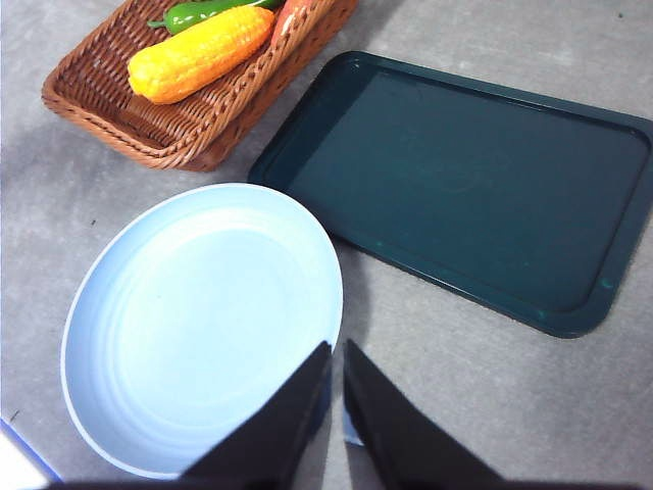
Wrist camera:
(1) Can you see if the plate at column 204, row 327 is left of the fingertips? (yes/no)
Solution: yes
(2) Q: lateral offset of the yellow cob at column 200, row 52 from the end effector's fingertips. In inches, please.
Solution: Taken left-right from the claw, the yellow cob at column 200, row 52 is located 4.4in to the left.
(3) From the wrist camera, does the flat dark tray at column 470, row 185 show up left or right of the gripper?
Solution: Relative to the end effector, the flat dark tray at column 470, row 185 falls on the right.
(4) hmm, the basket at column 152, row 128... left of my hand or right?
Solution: Compared with the jaws, the basket at column 152, row 128 is off to the left.
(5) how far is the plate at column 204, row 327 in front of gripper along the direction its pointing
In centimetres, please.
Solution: Only counting the approach direction, the plate at column 204, row 327 is forward of the fingertip plane by 17.5cm.
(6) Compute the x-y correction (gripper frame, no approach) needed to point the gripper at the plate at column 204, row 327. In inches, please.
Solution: To center the plate at column 204, row 327 on the tool axis, the gripper moves 3.6in to the left and 3.9in down.
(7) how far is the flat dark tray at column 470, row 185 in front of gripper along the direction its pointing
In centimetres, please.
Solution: The along-axis distance from the fingertips to the flat dark tray at column 470, row 185 works out to 20.6cm.
